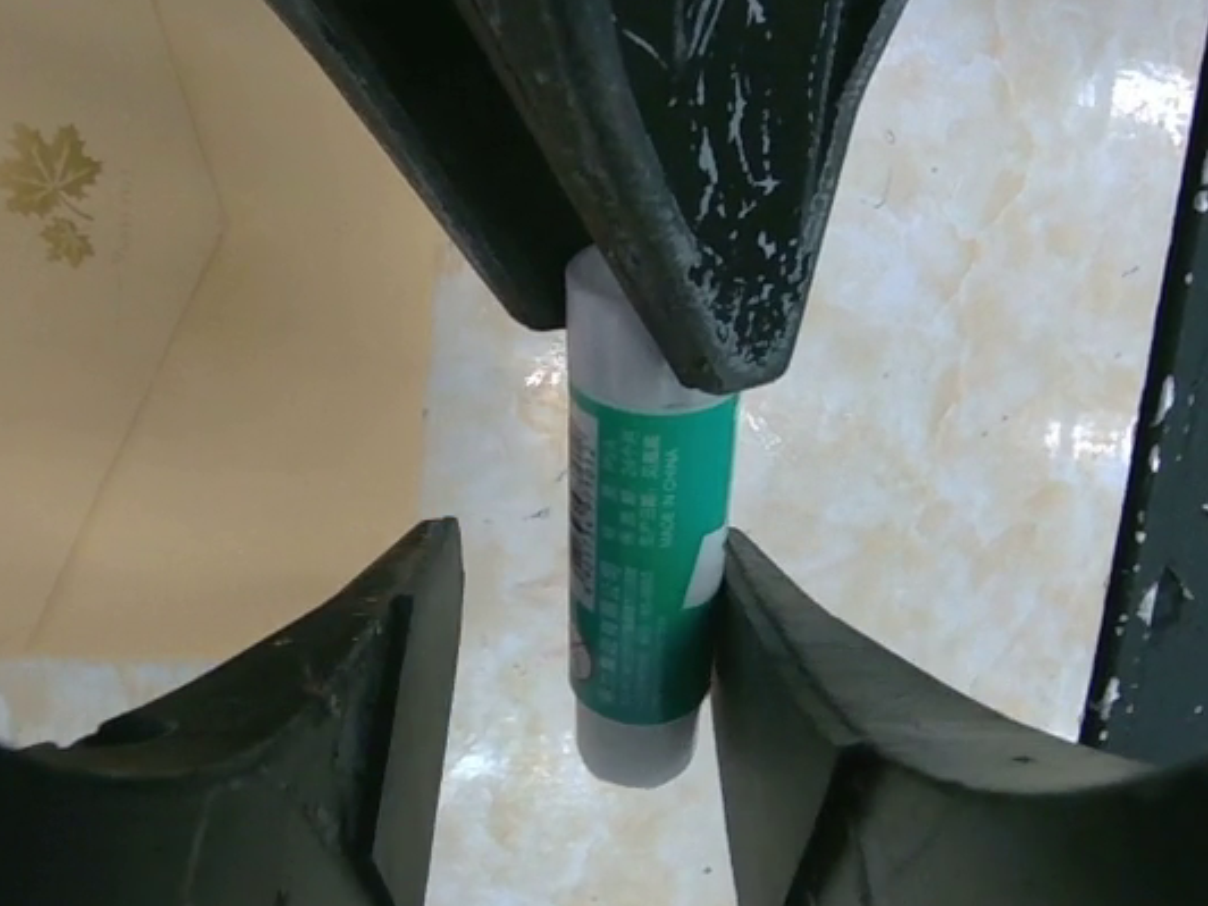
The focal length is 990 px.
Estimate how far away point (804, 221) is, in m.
0.09
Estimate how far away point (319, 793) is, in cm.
6.7
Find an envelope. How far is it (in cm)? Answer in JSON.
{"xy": [200, 239], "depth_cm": 23.5}
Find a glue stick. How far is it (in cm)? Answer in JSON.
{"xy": [655, 428], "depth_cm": 10.2}
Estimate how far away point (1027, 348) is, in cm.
28.1
